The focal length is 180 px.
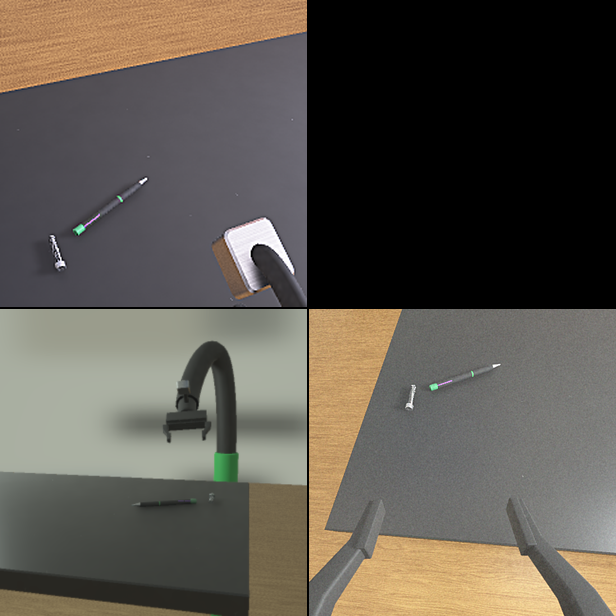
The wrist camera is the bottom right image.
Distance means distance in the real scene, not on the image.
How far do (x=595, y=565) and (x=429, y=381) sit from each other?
1184mm

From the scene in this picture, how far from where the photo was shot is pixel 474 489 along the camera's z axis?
0.24 m

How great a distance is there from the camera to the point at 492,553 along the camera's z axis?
99.8 cm

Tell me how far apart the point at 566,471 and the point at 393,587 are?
1.04m

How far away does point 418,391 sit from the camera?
325mm

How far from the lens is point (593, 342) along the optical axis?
0.38 meters

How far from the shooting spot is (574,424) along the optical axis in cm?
29.1

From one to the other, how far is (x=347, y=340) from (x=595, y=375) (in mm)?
2414

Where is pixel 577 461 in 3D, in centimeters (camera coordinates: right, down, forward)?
(15.5, -0.2, 26.5)

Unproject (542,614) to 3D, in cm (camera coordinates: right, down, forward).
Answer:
(36.9, 71.3, 89.1)

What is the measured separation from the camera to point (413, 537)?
220 mm

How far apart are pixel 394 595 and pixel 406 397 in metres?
1.02

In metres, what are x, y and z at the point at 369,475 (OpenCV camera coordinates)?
(-0.135, 0.018, 0.254)

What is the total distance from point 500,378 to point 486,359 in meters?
0.06

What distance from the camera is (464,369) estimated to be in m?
0.35

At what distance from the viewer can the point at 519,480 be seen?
9.91 inches

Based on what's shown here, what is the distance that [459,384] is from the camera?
331 millimetres
